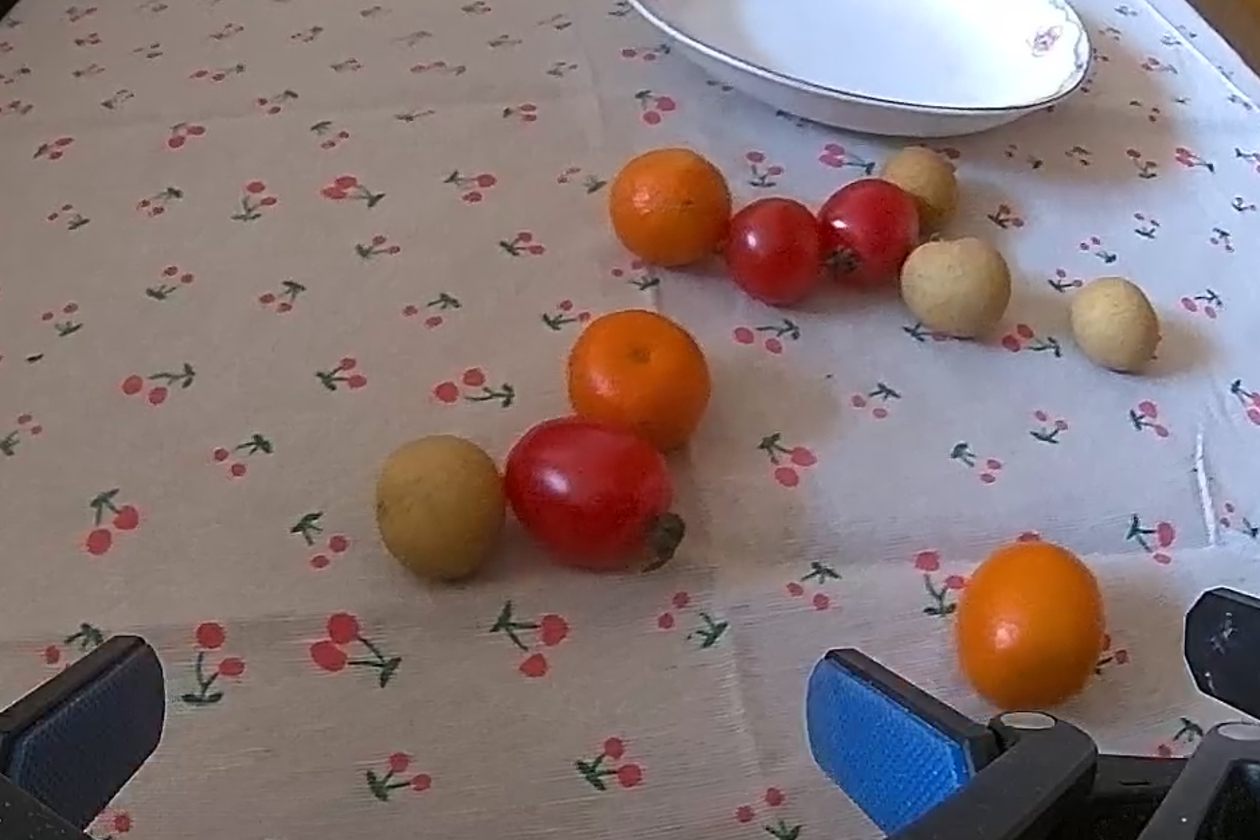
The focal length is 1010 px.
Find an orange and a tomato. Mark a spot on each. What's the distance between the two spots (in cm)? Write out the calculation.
Orange: at (641, 374), depth: about 22.8 cm
Tomato: at (589, 489), depth: about 20.6 cm
Difference across the image: about 2.9 cm
Depth difference = 22.8 - 20.6 = 2.2 cm
Straight-line distance = sqrt(difference across the image^2 + depth difference^2) = sqrt(2.9^2 + 2.2^2) = 3.6 cm
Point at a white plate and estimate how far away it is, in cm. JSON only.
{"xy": [834, 10], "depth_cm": 37.6}
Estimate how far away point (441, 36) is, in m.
0.373
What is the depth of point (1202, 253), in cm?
28.9
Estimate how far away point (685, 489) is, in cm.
23.3
